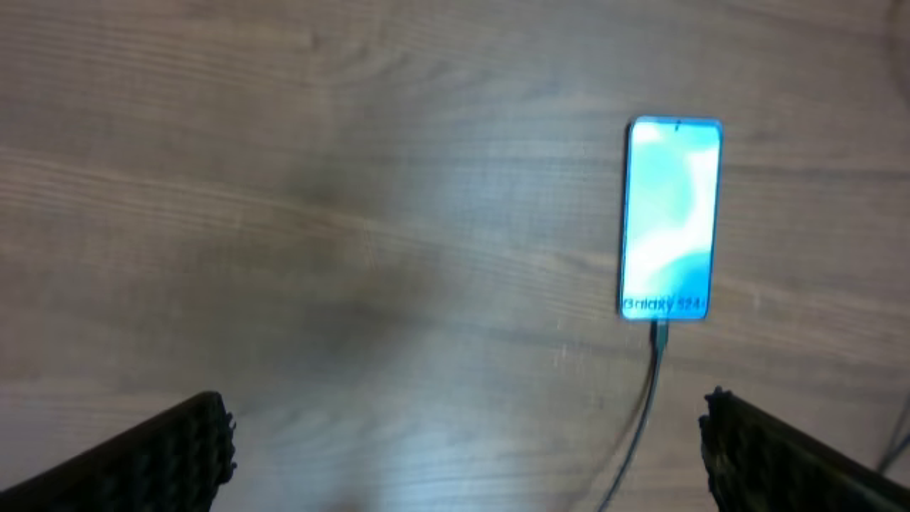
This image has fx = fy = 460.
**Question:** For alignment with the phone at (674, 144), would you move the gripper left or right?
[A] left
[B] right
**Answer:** B

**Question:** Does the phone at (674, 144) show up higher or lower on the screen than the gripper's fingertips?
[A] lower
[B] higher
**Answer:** B

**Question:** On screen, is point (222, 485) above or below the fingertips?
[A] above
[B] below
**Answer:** B

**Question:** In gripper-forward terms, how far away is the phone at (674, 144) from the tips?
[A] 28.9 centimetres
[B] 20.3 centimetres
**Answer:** A

